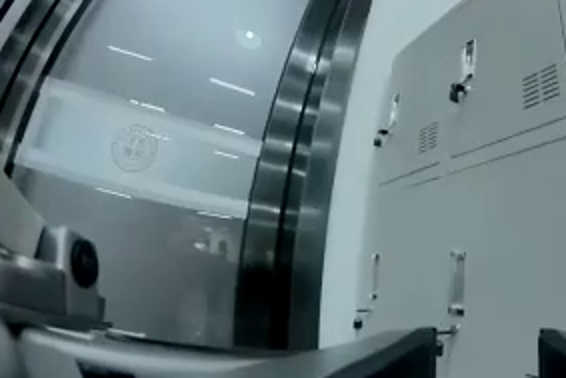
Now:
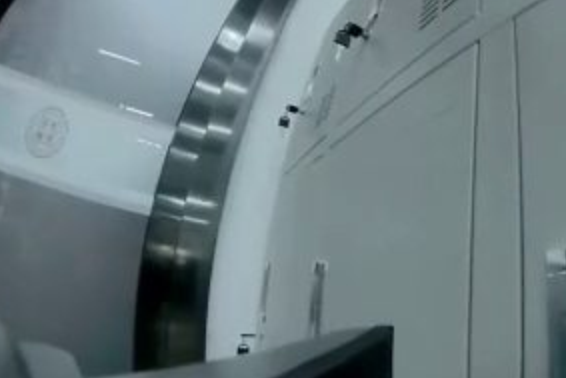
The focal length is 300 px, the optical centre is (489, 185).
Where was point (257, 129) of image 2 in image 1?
[348, 144]
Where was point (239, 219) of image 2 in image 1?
[342, 220]
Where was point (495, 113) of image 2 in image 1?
out of view
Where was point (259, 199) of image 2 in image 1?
[355, 202]
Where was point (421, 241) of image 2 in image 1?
[551, 237]
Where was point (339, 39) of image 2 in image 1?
[447, 92]
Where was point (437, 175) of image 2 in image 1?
[558, 205]
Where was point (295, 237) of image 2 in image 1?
[414, 234]
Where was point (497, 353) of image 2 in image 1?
out of view
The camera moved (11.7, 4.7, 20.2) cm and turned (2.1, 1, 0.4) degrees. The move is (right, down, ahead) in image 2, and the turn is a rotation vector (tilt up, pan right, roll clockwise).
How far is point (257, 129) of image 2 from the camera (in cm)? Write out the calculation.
Match in image 1: (348, 144)
Lens distortion: too large to triangulate
Estimated depth: about 55.8 cm
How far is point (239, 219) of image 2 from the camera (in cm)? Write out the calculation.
Match in image 1: (342, 220)
Lens distortion: too large to triangulate
Estimated depth: about 50.0 cm
